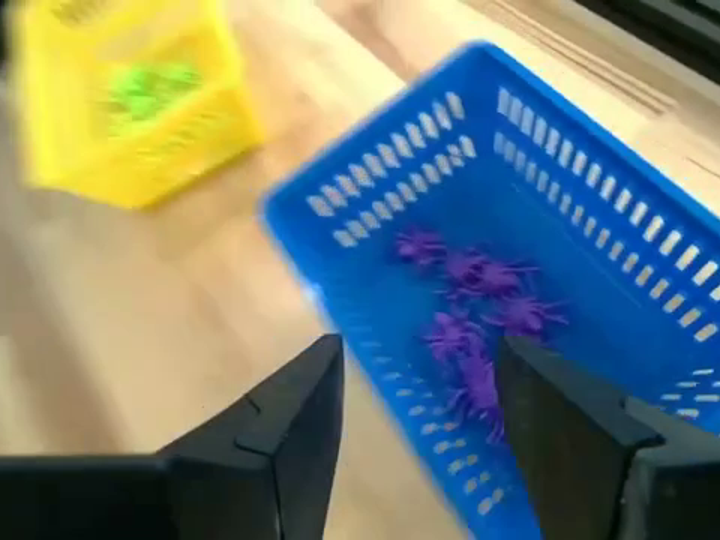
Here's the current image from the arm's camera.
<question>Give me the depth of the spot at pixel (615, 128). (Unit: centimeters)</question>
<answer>It's 22.3 centimeters away.</answer>
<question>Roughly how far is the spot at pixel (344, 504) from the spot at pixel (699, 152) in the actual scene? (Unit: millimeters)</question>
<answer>About 215 millimeters, straight-line.</answer>
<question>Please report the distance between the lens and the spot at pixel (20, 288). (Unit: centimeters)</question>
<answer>I'd say 29.5 centimeters.</answer>
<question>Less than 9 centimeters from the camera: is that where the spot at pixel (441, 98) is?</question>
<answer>No.</answer>
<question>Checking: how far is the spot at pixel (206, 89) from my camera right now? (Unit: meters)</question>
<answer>The camera is 0.230 meters from the spot at pixel (206, 89).</answer>
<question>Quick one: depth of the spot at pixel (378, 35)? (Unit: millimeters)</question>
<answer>It's roughly 288 millimeters from the lens.</answer>
